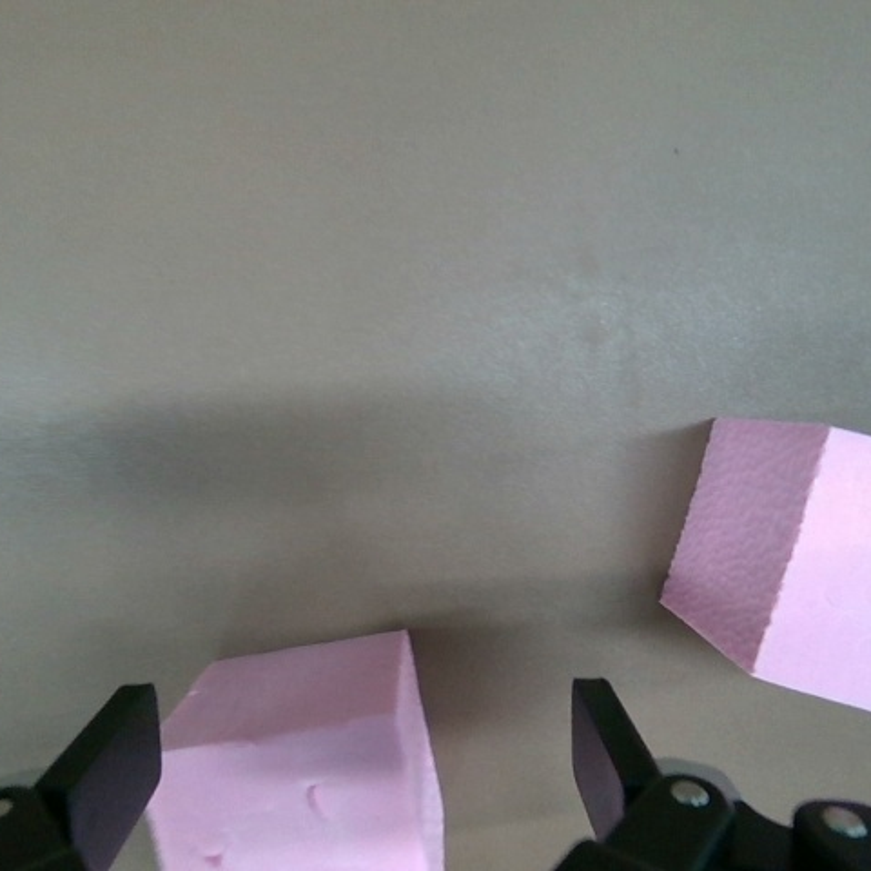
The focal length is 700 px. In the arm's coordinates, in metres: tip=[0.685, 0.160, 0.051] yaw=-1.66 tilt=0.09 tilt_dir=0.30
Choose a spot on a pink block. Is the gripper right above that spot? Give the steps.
Pink block: at (311, 755)
Where the gripper would land: (373, 664)
Offset right in the picture ≈ -0.013 m
Offset up in the picture ≈ -0.013 m
Picture right, in the arm's axes = (cos(yaw), sin(yaw)) = (cos(-1.66), sin(-1.66)) = (-0.089, -0.996)
Picture up, in the arm's axes = (-sin(yaw), cos(yaw)) = (0.996, -0.089)
Move = offset right × picture right + offset up × picture up = -0.013 × (-0.089, -0.996) + (-0.013) × (0.996, -0.089) = (-0.012, 0.014) m
New position = tip + move = (0.685, 0.160) + (-0.012, 0.014) = (0.673, 0.174) m
Distance to move = √((-0.012)² + 0.014²) = 0.018 m
Lined up (within 0.02 m)? 0.018 < 0.02, so yes
